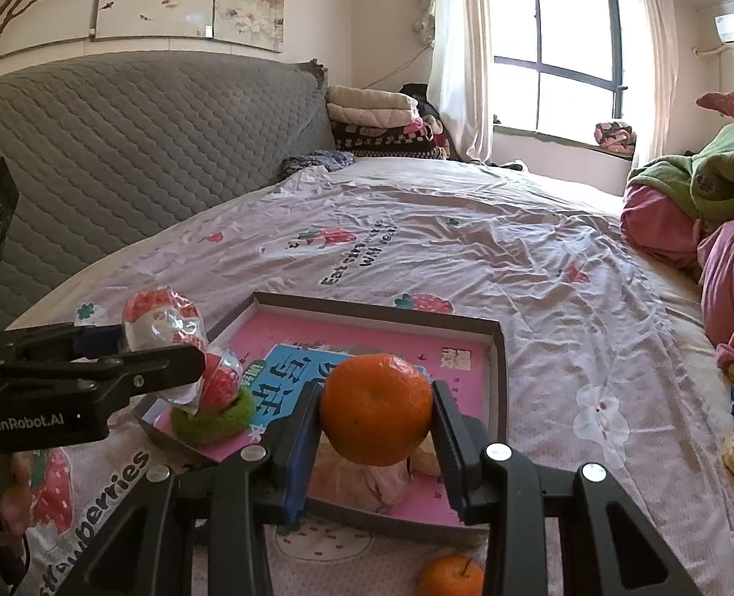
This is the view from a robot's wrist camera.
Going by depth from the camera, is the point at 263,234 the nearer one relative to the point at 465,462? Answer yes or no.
no

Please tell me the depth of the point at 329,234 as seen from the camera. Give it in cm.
62.5 centimeters

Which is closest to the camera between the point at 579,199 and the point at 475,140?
the point at 579,199

